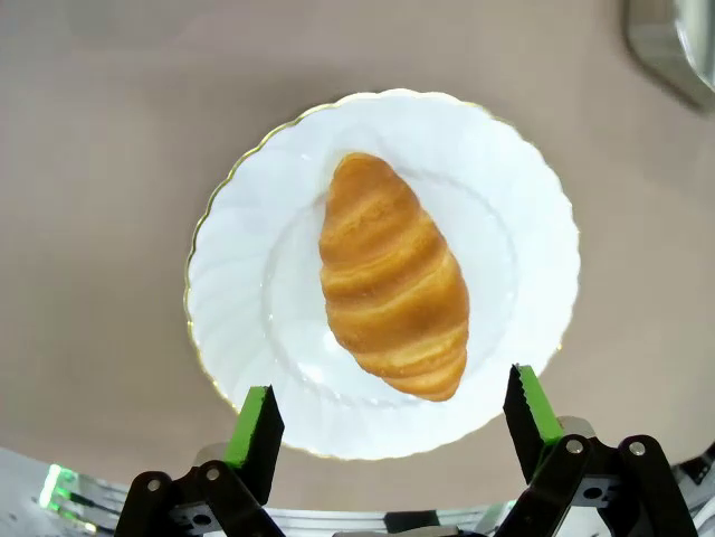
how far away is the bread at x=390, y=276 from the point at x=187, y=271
4.0 inches.
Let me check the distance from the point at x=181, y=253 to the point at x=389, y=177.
4.4 inches.
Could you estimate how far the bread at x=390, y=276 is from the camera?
6.8 inches.
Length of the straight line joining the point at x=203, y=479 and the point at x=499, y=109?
8.2 inches.
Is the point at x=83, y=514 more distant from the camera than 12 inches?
Yes.
